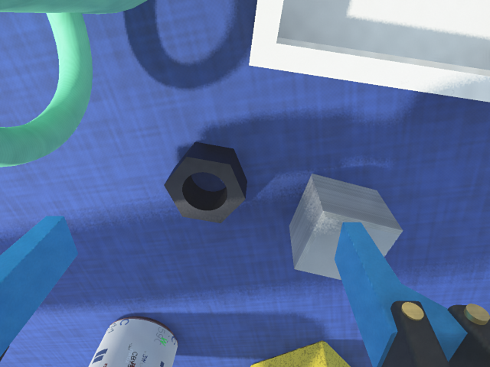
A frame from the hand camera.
Along the gripper's pointing direction, the cube at [328, 218] lies ahead of the fingertips by 0.8 cm.
Along the gripper's pointing direction, the nut lies ahead of the fingertips by 3.6 cm.
Along the gripper's pointing direction, the spot at pixel [334, 319] lies ahead of the fingertips by 4.2 cm.
Along the gripper's pointing direction, the spot at pixel [98, 89] lies ahead of the fingertips by 4.6 cm.
Along the gripper's pointing direction, the spot at pixel [426, 21] lies ahead of the fingertips by 3.7 cm.
The side-to-side move that centers the gripper on the cube at [328, 218] is 4.7 cm right.
Horizontally, the spot at pixel [426, 21] is offset from the gripper to the right.
To line up with the spot at pixel [334, 319], the gripper must shift right.
